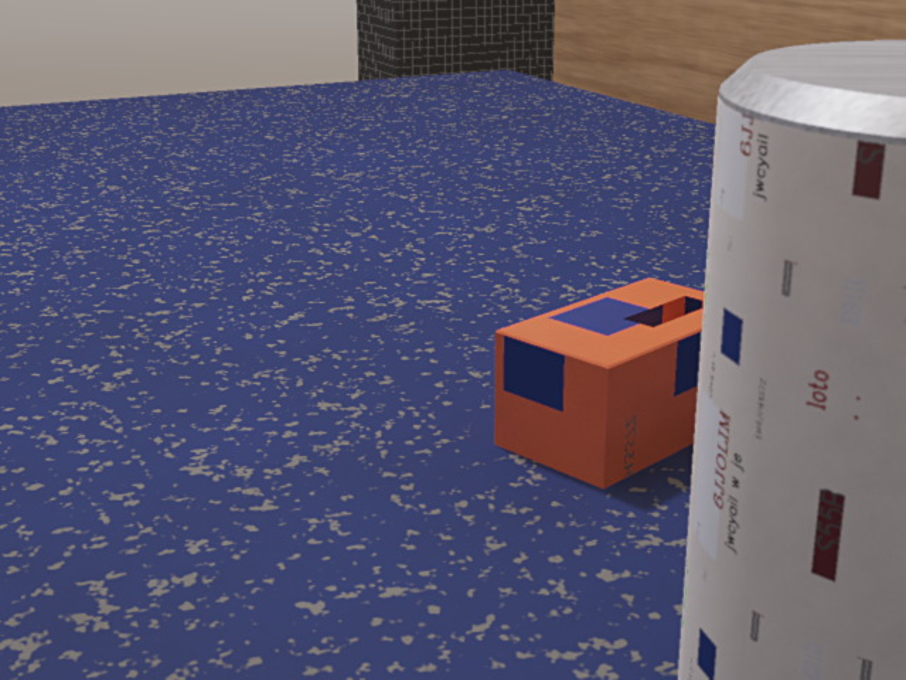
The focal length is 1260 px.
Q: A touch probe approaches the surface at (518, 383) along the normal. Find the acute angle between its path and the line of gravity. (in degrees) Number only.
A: 90
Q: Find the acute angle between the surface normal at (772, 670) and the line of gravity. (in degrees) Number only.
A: 90
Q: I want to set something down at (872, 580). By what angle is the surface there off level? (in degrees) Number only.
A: 90
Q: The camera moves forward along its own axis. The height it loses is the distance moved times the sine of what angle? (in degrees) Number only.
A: 20
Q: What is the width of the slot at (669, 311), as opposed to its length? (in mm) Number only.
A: 10
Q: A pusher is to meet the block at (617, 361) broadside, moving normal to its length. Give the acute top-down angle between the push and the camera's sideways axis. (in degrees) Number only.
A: 45
